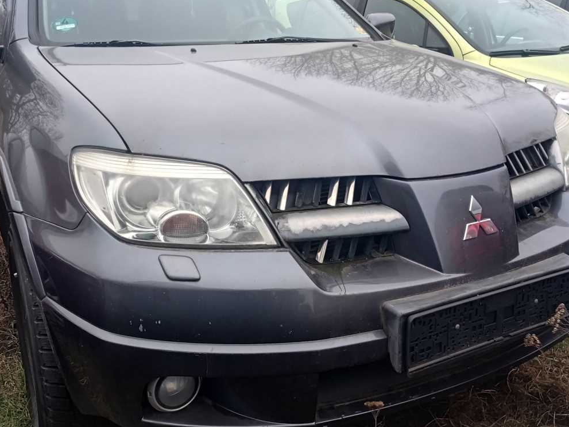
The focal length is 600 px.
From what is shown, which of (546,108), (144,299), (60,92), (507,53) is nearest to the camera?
(144,299)

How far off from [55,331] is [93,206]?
34cm

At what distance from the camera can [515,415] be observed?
80.3 inches

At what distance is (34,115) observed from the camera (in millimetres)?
1751

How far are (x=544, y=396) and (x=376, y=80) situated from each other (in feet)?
4.10

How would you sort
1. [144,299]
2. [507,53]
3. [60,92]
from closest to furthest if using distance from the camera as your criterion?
1. [144,299]
2. [60,92]
3. [507,53]

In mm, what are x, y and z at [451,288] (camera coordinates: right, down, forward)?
(418, 186, 1504)

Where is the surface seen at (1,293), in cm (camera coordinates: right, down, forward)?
(-125, 35, 274)

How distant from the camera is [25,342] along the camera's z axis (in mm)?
1858

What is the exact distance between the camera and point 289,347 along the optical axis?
55.3 inches

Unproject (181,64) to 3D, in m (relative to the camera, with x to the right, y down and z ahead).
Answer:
(-0.35, -0.50, 2.02)

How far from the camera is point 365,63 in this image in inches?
86.0

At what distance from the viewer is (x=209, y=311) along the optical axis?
4.49 ft

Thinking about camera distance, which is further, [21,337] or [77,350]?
[21,337]

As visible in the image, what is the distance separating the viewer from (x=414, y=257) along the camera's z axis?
4.98 feet

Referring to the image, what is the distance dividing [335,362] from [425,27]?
338 centimetres

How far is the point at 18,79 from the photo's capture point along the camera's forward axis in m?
2.02

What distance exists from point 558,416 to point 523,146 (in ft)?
3.04

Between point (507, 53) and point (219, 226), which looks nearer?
point (219, 226)

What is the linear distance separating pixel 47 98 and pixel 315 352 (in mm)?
1050

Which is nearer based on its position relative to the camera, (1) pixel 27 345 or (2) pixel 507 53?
(1) pixel 27 345

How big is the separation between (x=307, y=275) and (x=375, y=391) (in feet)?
1.27

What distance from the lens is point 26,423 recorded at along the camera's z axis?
2.00 metres
